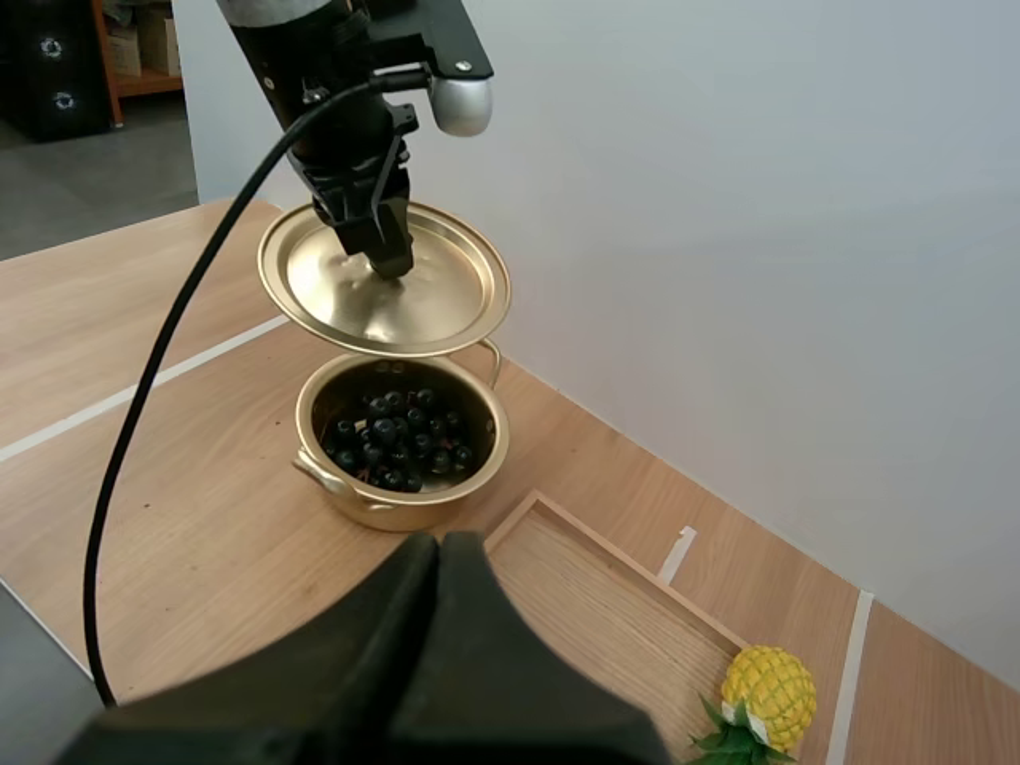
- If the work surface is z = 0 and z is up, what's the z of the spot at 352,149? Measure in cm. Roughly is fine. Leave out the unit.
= 28
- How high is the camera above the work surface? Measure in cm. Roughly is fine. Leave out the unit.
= 43
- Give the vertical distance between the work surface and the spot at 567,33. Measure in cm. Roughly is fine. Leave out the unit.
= 32
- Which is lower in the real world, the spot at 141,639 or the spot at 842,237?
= spot at 141,639
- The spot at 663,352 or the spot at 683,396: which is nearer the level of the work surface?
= spot at 683,396
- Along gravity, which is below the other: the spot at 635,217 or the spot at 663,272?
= spot at 663,272
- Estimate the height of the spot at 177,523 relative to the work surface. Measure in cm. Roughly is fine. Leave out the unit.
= 0
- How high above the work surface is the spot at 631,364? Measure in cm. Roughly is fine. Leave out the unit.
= 8
